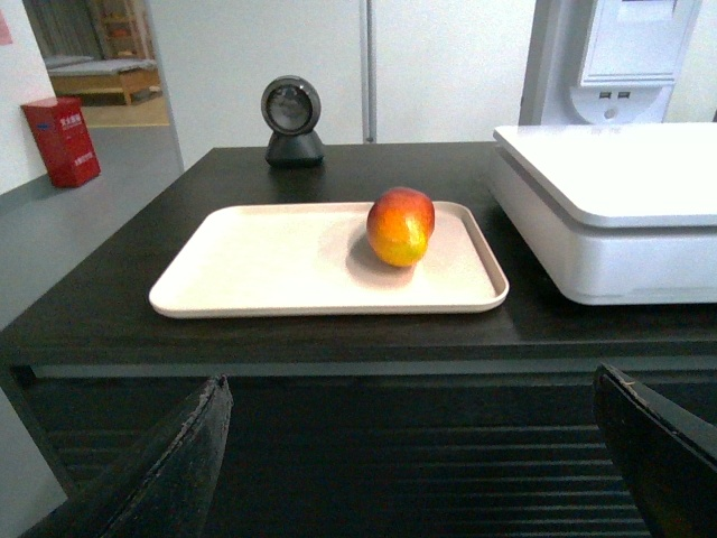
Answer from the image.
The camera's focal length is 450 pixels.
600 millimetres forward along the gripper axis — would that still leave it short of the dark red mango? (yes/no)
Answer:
no
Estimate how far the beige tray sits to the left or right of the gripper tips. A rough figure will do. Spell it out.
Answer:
left: one hundred four millimetres
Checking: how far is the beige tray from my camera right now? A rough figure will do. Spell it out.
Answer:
four hundred forty-one millimetres
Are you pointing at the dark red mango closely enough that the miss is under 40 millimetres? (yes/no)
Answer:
no
